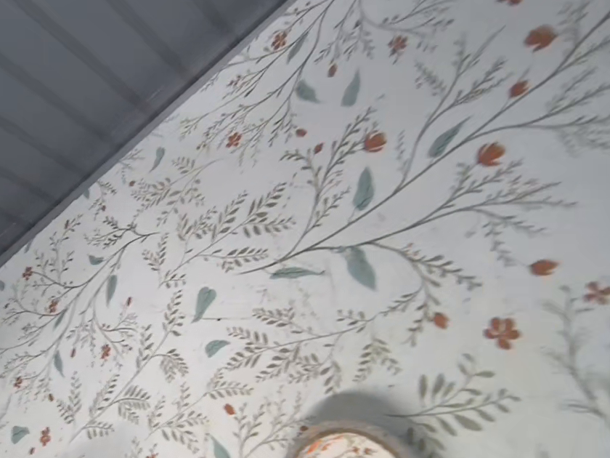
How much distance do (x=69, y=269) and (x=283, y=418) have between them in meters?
0.300

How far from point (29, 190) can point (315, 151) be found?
14.31 inches

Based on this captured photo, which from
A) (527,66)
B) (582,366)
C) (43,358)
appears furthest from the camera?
(43,358)

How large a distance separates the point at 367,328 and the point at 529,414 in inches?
3.71

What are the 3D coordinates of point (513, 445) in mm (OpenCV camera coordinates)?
(105, 109, 293)

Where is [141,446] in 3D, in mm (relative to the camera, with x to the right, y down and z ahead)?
(-135, 172, 379)

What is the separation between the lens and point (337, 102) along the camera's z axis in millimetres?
423

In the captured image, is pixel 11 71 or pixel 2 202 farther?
pixel 2 202

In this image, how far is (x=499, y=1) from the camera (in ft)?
1.301

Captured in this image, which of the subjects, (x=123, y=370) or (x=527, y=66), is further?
(x=123, y=370)

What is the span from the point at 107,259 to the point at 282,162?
204mm

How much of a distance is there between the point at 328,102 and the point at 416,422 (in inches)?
9.30

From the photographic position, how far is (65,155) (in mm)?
534

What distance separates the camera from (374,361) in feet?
1.102

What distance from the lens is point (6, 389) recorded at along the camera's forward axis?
473 mm

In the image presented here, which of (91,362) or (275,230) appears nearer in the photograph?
(275,230)

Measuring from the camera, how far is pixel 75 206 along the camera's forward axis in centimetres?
52.9

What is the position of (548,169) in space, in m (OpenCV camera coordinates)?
(0.132, -0.029, 0.342)

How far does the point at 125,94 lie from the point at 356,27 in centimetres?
23.8

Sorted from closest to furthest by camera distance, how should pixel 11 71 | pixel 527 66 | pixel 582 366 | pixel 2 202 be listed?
pixel 582 366, pixel 527 66, pixel 11 71, pixel 2 202

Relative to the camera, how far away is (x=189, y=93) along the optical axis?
0.505 meters

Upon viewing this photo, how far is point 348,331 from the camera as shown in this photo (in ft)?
1.148

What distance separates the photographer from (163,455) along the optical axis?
0.368 metres
